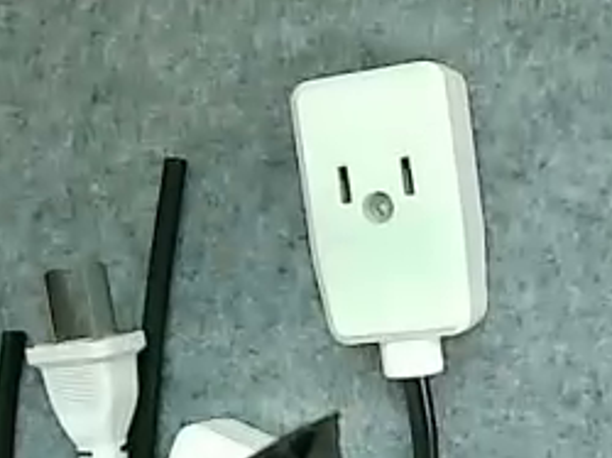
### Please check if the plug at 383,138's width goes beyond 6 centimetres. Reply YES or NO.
NO

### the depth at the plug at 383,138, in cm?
About 19 centimetres from the camera.

